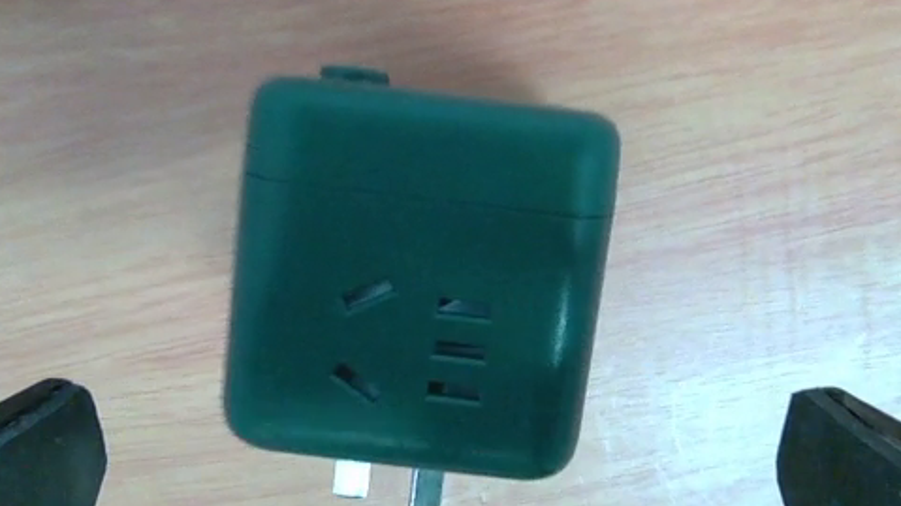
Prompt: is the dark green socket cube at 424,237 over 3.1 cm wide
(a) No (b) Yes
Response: (b)

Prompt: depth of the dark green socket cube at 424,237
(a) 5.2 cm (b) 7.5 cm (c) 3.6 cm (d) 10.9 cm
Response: (d)

